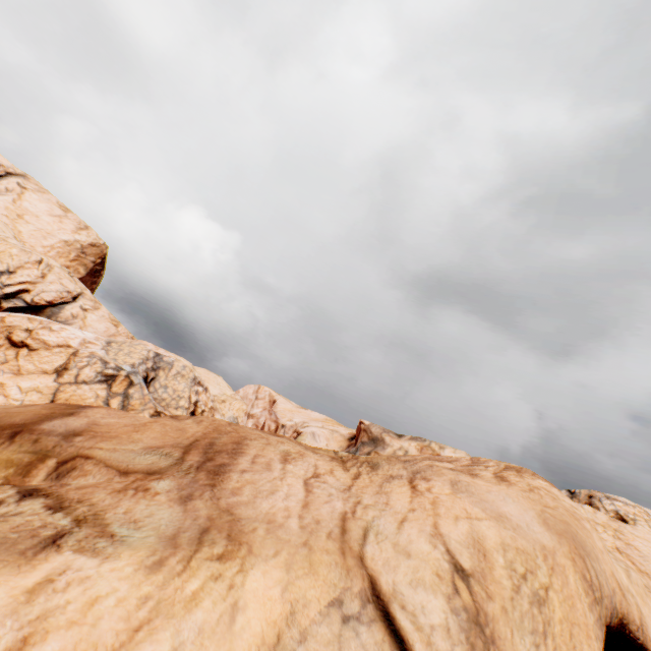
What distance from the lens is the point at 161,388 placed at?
34406 millimetres

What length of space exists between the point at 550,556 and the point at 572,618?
2.52 feet

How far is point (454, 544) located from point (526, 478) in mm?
3978

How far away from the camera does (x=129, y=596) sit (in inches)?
96.9

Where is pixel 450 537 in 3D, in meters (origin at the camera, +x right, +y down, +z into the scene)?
(1.99, 3.39, 5.21)

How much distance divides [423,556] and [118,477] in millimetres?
4641

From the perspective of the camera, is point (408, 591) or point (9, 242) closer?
point (408, 591)

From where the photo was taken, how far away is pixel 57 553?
8.63 ft

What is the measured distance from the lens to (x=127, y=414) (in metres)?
6.23

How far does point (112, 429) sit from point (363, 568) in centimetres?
463

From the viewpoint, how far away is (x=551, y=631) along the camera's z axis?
4.41 m

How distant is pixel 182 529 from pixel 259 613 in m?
1.25

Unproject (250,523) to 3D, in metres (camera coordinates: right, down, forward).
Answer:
(-0.93, 2.47, 4.06)

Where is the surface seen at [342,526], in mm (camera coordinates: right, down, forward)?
(253, 3026, 4902)

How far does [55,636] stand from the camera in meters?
2.02

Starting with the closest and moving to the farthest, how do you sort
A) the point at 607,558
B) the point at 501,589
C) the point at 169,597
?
the point at 169,597 → the point at 501,589 → the point at 607,558

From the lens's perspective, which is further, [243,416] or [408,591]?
[243,416]

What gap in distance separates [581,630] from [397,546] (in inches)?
111

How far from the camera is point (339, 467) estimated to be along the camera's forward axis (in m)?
8.03

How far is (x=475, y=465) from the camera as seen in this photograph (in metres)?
8.29

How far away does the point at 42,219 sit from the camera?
53344 millimetres

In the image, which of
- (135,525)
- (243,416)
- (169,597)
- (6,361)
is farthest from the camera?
(243,416)

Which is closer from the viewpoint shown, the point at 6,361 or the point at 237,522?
the point at 237,522
